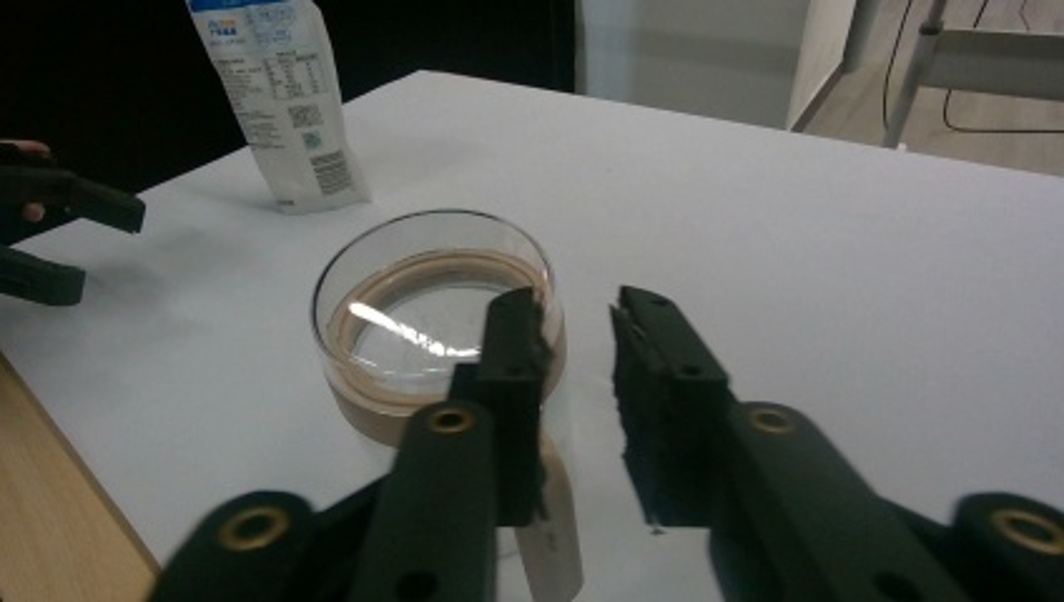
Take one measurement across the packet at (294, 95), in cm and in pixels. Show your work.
Physical size ≈ 7.2 cm
Edge pixels: (237, 113), (338, 82)
Size in pixels = √((338 − 237)² + (113 − 82)²) = 106 px
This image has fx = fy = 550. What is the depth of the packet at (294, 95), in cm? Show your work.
Depth = focal length × physical size / size in pixels = 550 × 7.2 / 106 = 37.4 cm
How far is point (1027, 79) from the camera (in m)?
1.300
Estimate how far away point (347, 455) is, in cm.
25.4
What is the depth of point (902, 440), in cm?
23.2
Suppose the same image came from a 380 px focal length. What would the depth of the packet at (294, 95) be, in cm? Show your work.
Depth = focal length × physical size / size in pixels = 380 × 7.2 / 106 = 25.8 cm
